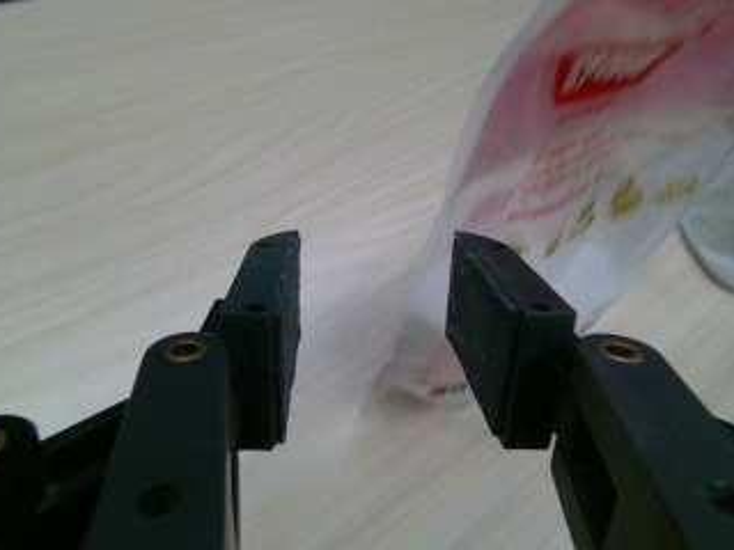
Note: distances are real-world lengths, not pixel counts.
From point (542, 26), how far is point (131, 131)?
11.10 inches

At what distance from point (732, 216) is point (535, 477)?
20.5cm

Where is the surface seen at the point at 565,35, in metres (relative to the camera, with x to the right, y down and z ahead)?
(0.047, -0.056, 0.119)

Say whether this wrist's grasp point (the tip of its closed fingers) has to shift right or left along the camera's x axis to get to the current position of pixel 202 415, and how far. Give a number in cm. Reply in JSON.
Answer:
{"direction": "left", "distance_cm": 2.5}

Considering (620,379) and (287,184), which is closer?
(620,379)

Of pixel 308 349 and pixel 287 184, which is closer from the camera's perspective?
pixel 308 349

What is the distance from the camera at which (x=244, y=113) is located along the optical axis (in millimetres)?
345

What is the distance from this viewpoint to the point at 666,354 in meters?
0.285

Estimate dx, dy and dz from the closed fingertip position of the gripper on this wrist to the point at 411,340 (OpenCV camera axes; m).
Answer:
(0.011, 0.022, 0.069)

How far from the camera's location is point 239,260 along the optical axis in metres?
0.273

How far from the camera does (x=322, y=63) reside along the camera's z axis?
39.8 cm

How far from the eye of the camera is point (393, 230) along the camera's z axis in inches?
11.99

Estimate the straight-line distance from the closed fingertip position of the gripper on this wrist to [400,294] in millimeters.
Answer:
167

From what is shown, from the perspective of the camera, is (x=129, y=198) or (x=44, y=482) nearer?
(x=44, y=482)

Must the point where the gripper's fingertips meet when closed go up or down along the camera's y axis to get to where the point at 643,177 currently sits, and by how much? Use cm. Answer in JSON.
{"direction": "up", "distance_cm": 3.3}

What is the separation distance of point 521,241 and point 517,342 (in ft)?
0.292

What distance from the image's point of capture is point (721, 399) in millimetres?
273

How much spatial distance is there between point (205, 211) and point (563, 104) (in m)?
0.215

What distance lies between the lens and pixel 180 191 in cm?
29.5

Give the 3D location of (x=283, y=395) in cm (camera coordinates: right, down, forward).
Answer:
(-1.4, 2.1, 8.5)

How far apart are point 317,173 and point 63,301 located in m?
0.165

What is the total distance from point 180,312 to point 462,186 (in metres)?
0.168

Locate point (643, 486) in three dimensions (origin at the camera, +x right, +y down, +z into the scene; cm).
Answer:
(2.9, 2.2, 5.4)

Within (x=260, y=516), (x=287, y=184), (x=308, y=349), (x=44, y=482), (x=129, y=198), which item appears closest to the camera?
(x=44, y=482)

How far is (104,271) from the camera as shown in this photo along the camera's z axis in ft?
0.836

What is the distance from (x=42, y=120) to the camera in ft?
1.020

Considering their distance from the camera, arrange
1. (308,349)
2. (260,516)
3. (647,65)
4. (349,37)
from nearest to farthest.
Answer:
(647,65) → (260,516) → (308,349) → (349,37)
